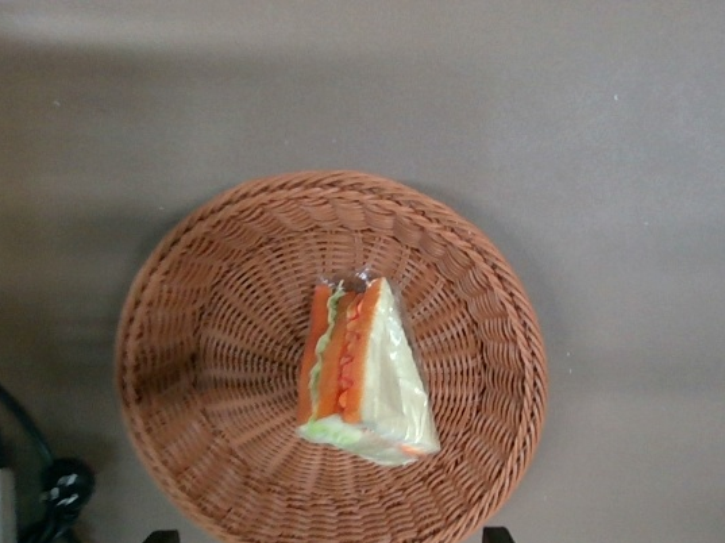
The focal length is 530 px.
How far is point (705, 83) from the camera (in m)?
0.347
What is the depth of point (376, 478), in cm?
41.4
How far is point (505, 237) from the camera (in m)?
0.377
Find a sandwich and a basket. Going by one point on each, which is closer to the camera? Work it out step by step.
Sandwich: at (362, 392), depth ≈ 27.7 cm
Basket: at (215, 320), depth ≈ 38.1 cm
Depths: 27.7 < 38.1
Closer to the camera: sandwich
